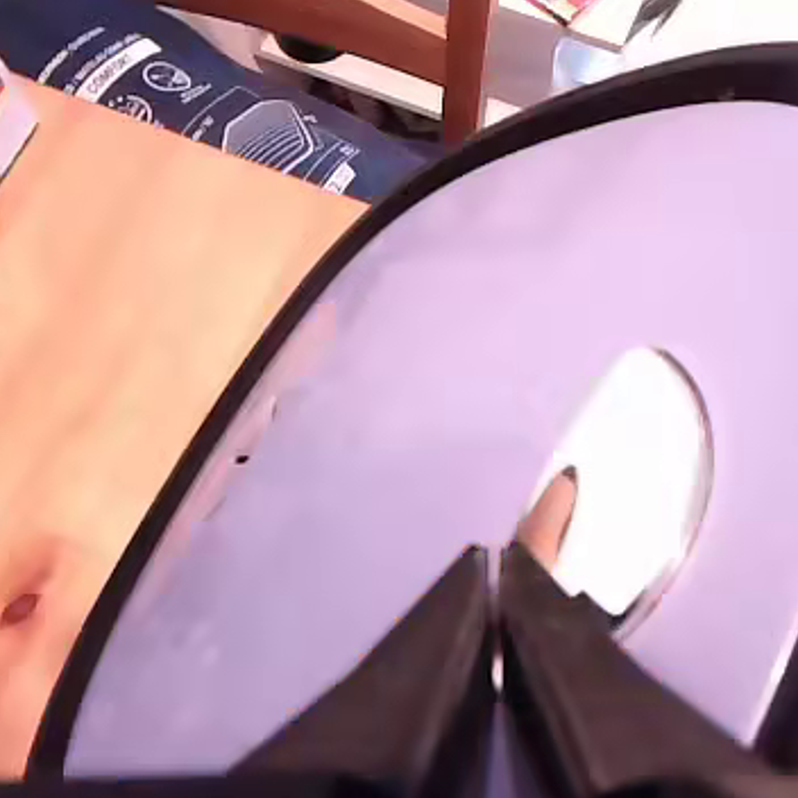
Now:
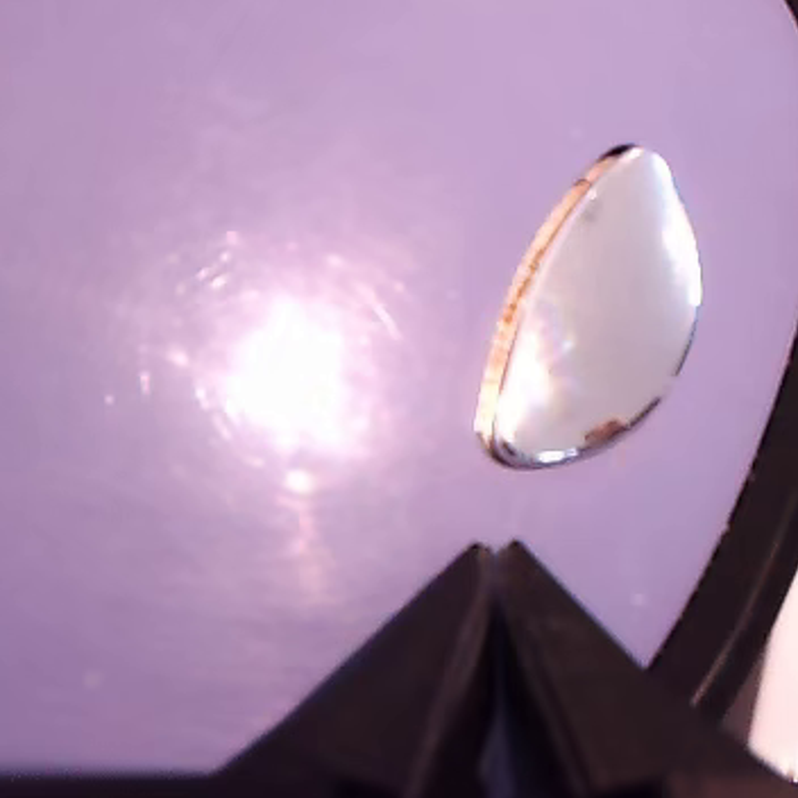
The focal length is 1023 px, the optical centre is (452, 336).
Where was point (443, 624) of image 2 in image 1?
on the gripper
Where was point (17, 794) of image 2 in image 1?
on the gripper
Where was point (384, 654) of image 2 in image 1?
on the gripper
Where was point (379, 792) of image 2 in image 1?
on the gripper
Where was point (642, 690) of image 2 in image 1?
on the gripper
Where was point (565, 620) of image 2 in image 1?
on the gripper
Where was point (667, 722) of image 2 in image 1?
on the gripper
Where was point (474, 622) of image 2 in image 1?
on the gripper
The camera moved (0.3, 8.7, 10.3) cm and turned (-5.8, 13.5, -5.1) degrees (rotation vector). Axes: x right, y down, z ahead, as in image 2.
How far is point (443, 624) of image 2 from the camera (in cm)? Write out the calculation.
Same point in image 1: it moves with the camera, so can't triangulate
Estimated depth ≈ 10.7 cm
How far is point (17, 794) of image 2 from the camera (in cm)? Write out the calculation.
Same point in image 1: it moves with the camera, so can't triangulate
Estimated depth ≈ 5.8 cm
